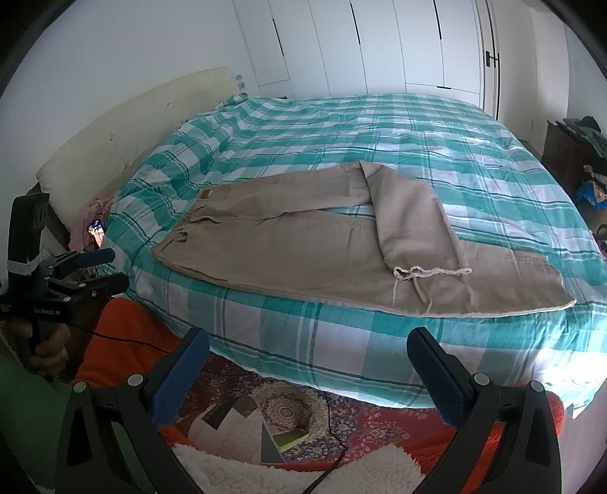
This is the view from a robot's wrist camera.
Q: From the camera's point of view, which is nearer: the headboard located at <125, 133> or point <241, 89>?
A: Going with the headboard located at <125, 133>.
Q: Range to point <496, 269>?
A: 31.2 cm, roughly.
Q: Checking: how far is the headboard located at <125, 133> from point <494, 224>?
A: Around 155.4 cm.
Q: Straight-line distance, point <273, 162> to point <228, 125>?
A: That's roughly 56.0 cm.
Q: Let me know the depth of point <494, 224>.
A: About 38.8 cm.
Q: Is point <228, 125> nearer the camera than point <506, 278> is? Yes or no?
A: No
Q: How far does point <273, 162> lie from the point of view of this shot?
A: About 78.2 cm from the camera.
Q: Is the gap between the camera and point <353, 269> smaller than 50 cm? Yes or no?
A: Yes
